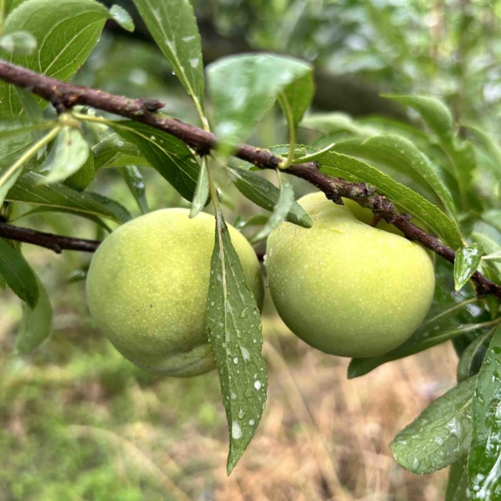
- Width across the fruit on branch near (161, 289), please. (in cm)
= 5.0
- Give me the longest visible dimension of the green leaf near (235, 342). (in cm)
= 7.2
